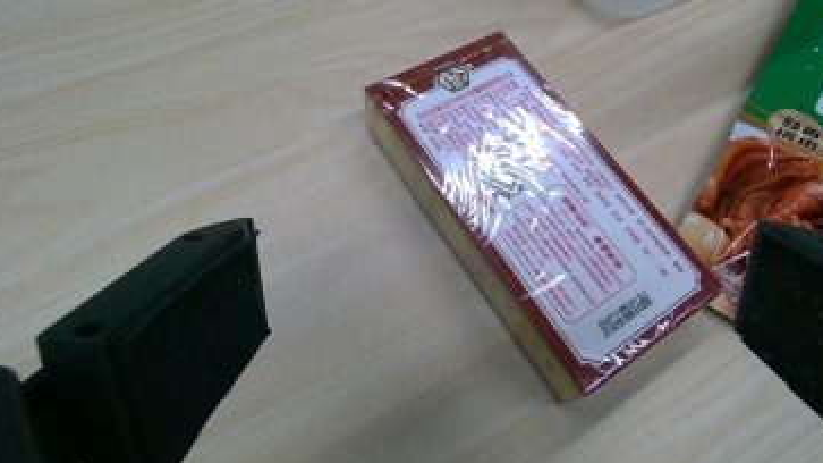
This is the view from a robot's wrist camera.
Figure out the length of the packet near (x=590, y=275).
Around 11.8 cm
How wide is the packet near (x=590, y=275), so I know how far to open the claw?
Around 6.0 cm
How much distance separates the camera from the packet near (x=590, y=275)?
Around 14.6 cm
